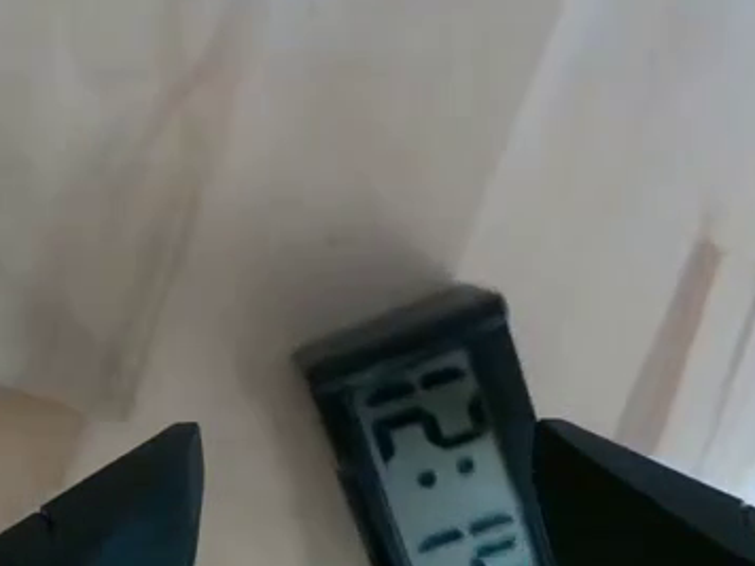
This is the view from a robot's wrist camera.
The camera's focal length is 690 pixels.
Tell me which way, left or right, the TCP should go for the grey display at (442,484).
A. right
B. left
A.
